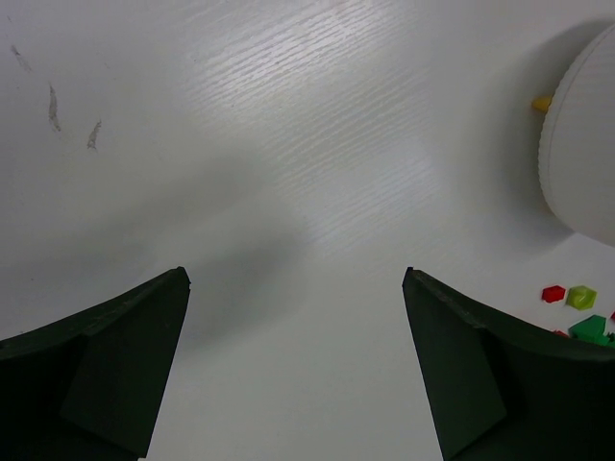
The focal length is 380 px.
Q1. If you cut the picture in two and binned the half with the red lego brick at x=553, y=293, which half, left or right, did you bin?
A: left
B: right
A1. B

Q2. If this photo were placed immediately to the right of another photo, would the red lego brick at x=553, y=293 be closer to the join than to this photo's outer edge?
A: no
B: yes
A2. A

